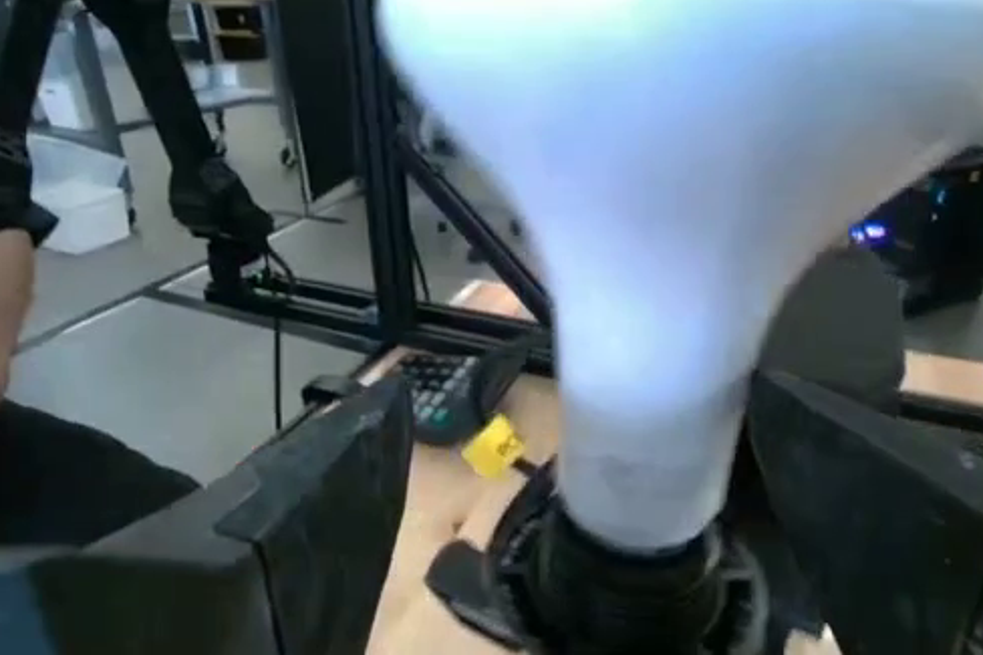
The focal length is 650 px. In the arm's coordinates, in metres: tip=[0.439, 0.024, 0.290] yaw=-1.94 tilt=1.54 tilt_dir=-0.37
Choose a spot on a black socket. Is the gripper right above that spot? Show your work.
Black socket: at (627, 575)
Going straight down, the gripper lands at: (586, 402)
Error right in the picture: about 0.010 m
Error up in the picture: about 0.001 m
Picture right, in the arm's axes = (cos(yaw), sin(yaw)) = (cos(-1.94), sin(-1.94)) = (-0.361, -0.933)
Picture up, in the arm's axes = (-sin(yaw), cos(yaw)) = (0.933, -0.361)
Move = error right * picture right + error up * picture up = 0.010 * (-0.361, -0.933) + 0.001 * (0.933, -0.361) = (-0.003, -0.010) m
Goal = tip + move = (0.439, 0.024) + (-0.003, -0.010) = (0.436, 0.014) m
Distance to move = sqrt((-0.003)^2 + (-0.010)^2) = 0.010 m
Lined up (within 0.02 m)? 0.010 < 0.02, so yes
